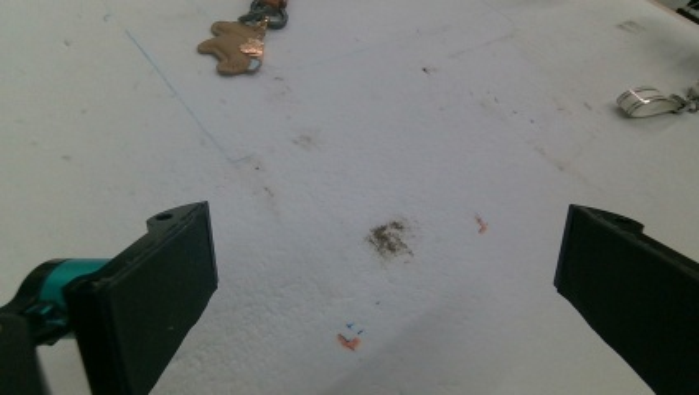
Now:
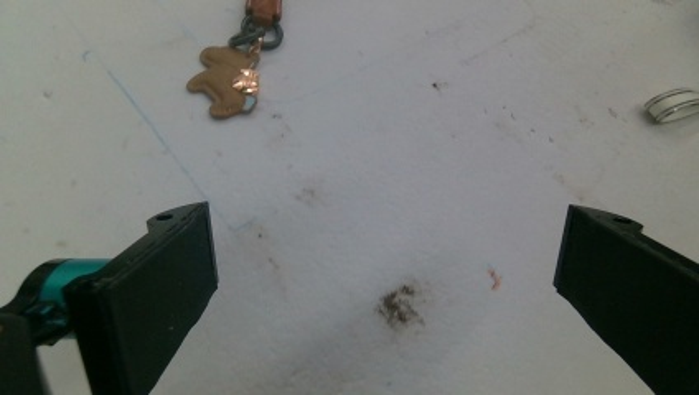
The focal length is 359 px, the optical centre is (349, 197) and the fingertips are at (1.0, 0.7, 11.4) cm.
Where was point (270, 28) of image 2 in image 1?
[276, 12]
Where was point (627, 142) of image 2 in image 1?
[602, 129]
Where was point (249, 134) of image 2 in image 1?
[252, 89]
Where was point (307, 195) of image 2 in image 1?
[304, 140]
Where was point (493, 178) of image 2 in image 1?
[479, 144]
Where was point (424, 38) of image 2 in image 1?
[415, 34]
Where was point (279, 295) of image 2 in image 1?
[272, 218]
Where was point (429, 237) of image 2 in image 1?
[418, 185]
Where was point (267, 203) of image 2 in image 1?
[266, 143]
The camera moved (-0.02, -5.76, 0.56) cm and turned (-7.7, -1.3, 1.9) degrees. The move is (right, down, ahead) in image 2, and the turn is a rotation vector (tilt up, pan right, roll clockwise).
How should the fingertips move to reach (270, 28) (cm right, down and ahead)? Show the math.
Match in image 1: (276, 12)
Lens distortion: small
Corrected for the turn = (276, 12) rotated by (7.7, 1.3, -1.9) degrees = (271, -50)
Parallax in y = -50 - 28 = -78 px
Pixels from centre = -50 - 197 = -247 px
Depth = (focal length * move down - pixels from centre * move ahead) / parallax = (359 * (-5.76) - (-247) * 0.56) / (-78) = (-2067.84 - (-138.32)) / (-78) = -1929.52 / (-78) = 24.7 cm
Right of the camera ≈ -5.5 cm
Down from the camera ≈ -11.8 cm
From the fingertips = (right, down, depth) - fingertips = (-5.5, -11.8, 24.7) - (1.0, 0.7, 11.4) = (-6.5, -12.5, 13.3) cm
Would the fingertips close on that exact spot? no
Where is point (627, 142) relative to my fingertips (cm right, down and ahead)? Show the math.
Match in image 1: (602, 129)
Lens distortion: small
Corrected for the turn = (602, 129) rotated by (7.7, 1.3, -1.9) degrees = (621, 67)
Parallax in y = 67 - 142 = -75 px
Pixels from centre = 67 - 197 = -130 px
Depth = (focal length * move down - pixels from centre * move ahead) / parallax = (359 * (-5.76) - (-130) * 0.56) / (-75) = (-2067.84 - (-72.8)) / (-75) = -1995.04 / (-75) = 26.6 cm
Right of the camera ≈ 20.8 cm
Down from the camera ≈ -4.2 cm
From the fingertips = (right, down, depth) - fingertips = (20.8, -4.2, 26.6) - (1.0, 0.7, 11.4) = (19.8, -4.9, 15.2) cm
Would the fingertips close on that exact spot? no
